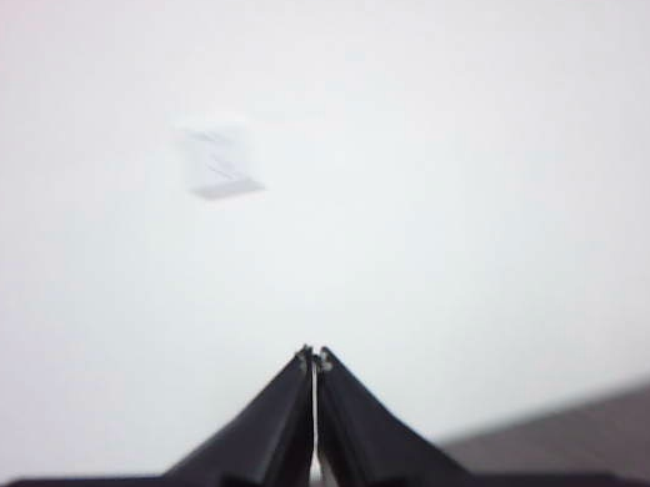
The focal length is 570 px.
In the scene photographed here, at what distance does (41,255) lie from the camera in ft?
2.42

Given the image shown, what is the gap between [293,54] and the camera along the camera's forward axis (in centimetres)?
77.6

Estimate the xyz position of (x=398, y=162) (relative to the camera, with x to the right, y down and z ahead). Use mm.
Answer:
(106, -117, 829)

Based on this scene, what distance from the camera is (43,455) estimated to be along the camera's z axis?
0.78 m

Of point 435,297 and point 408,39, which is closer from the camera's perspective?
point 408,39

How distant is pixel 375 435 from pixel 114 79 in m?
0.74

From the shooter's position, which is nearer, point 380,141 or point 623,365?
point 380,141

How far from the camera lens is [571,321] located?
0.92 m

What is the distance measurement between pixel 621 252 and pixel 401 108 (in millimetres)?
429

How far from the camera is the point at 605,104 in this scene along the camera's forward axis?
2.871 feet

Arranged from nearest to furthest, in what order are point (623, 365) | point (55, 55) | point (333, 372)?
1. point (333, 372)
2. point (55, 55)
3. point (623, 365)

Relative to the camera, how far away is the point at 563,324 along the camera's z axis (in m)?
0.91

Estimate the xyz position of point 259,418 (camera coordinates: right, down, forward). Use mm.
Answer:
(-11, 29, 95)

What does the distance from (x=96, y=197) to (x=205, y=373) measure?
289mm

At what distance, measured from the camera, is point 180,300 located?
79.1cm

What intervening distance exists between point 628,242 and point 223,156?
646 mm

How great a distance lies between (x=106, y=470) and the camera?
803mm

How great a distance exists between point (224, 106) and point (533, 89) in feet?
1.48

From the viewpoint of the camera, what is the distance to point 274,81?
30.52 inches

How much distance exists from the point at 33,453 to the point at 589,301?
0.86 meters

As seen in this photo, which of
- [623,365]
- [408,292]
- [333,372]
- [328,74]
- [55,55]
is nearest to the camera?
[333,372]

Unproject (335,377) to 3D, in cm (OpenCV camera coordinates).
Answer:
(0.2, 2.7, 11.4)
